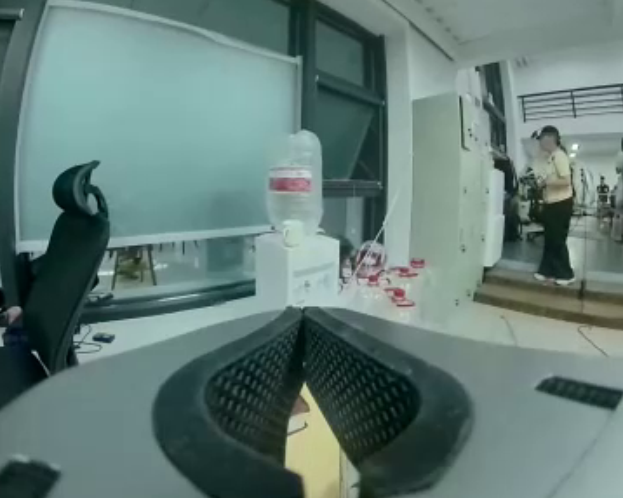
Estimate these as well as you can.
In the real scene, pixel [68, 105] and pixel [458, 201] are separated by 8.1 feet, point to point.
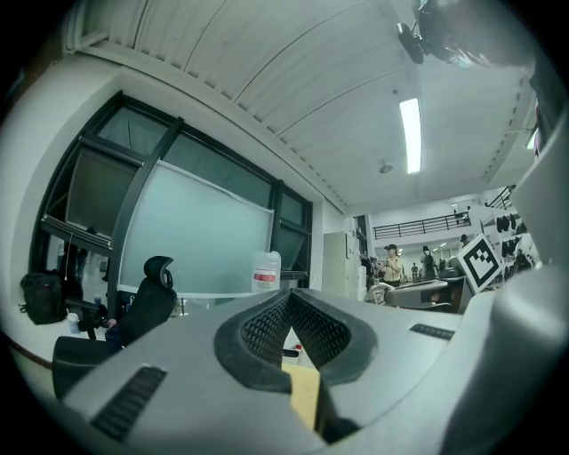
In the real scene, pixel [344, 139] and pixel [355, 254] are separated by 6.4 feet, point to point.
